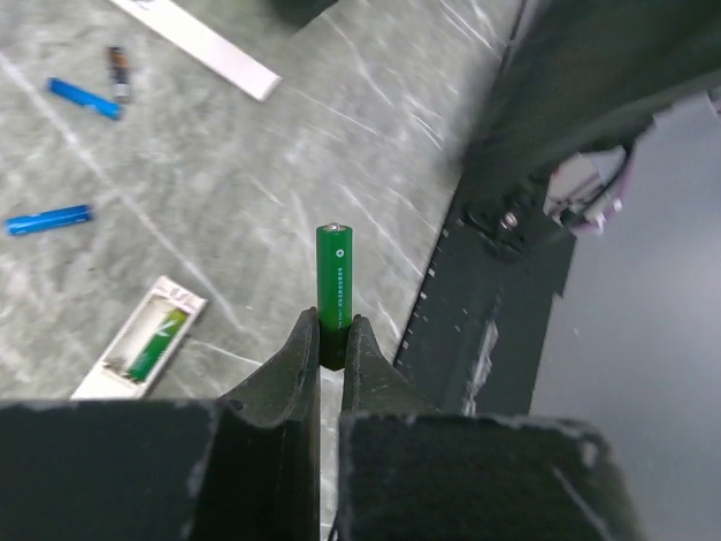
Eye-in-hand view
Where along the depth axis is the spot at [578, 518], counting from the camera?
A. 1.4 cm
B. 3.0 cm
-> B.
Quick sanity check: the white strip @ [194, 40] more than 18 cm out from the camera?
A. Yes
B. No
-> A.
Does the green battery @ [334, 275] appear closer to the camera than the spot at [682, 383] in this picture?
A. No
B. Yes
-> B.
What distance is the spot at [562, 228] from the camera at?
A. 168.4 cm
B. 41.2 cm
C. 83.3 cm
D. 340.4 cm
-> B.
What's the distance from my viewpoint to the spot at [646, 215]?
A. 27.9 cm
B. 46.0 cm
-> B.
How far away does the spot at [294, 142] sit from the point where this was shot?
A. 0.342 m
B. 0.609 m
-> A.
